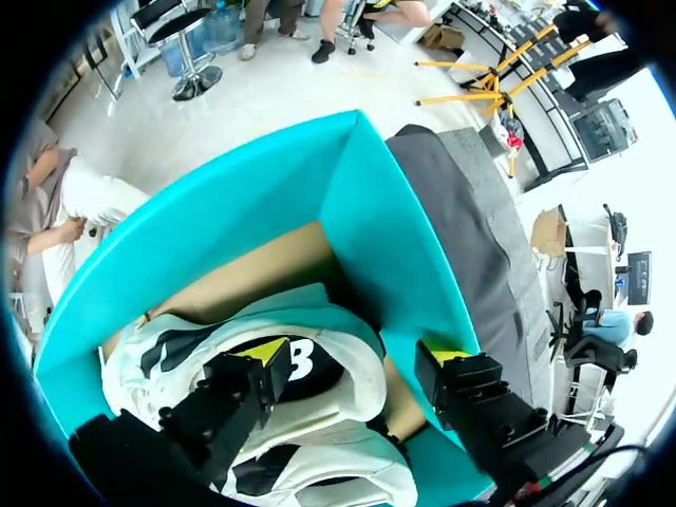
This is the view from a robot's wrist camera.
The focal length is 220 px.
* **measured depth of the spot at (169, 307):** 6 in
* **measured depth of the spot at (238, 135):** 36 in
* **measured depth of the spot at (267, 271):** 7 in
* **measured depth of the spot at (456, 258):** 10 in
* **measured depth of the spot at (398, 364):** 8 in
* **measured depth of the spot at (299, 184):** 4 in
